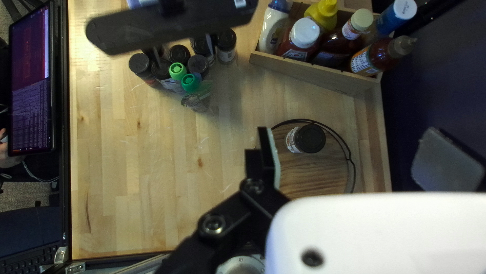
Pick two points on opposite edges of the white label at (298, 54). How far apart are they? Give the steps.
Physical span ≈ 4.7 cm
Edge pixels: (284, 53), (306, 56)
Apparent span = √((306 − 284)² + (56 − 53)²) = 22 px
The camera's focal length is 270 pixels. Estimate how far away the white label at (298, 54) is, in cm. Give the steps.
Depth = focal length × physical span / apparent span = 270 × 4.7 / 22 = 57.7 cm
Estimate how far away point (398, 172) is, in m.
0.839
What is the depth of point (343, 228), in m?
0.070
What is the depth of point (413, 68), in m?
0.773
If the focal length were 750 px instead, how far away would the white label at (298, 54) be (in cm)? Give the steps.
Depth = focal length × physical span / apparent span = 750 × 4.7 / 22 = 160.2 cm
